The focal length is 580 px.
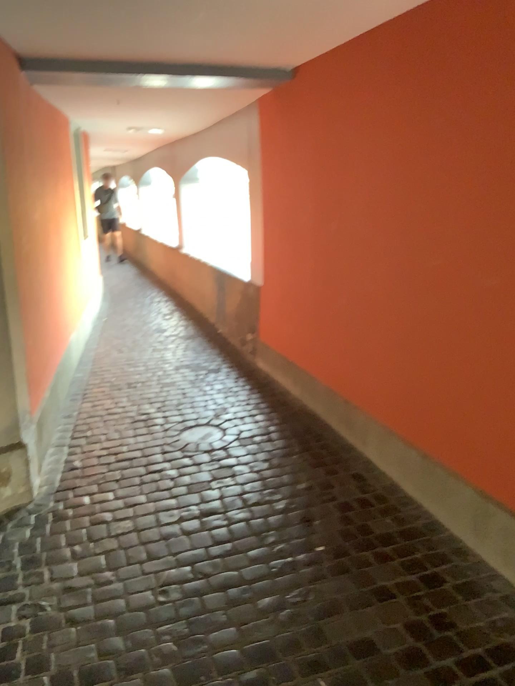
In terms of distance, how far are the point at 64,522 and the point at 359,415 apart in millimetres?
1600

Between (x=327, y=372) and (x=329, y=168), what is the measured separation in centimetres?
118

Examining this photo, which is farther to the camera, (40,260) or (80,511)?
(40,260)

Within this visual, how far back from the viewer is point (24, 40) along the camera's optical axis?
8.84 feet

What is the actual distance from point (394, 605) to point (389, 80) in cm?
215

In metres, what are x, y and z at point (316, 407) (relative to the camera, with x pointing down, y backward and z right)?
(0.41, -3.58, 0.36)

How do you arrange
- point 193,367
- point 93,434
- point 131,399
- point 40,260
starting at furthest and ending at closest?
1. point 193,367
2. point 131,399
3. point 93,434
4. point 40,260

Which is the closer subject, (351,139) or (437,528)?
(437,528)

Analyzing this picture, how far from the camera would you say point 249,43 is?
2.81m

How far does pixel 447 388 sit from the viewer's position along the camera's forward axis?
238 centimetres

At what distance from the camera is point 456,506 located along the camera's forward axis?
236 centimetres

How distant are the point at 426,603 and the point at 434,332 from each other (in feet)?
3.46

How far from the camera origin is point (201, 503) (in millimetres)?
2621

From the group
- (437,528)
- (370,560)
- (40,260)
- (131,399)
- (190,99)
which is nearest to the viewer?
(370,560)

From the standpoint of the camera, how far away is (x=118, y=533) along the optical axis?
2.41 m

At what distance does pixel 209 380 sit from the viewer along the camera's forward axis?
4184 millimetres

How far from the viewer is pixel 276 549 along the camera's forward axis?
7.56 feet

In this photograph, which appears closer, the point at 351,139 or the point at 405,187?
the point at 405,187

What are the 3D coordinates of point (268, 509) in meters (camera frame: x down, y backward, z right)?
(0.75, -2.58, 0.04)

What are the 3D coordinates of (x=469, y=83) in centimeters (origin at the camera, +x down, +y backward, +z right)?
(-94, -209, 76)

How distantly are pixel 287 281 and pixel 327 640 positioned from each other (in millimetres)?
2528

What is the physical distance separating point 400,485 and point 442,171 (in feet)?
4.68

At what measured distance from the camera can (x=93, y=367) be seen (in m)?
4.47
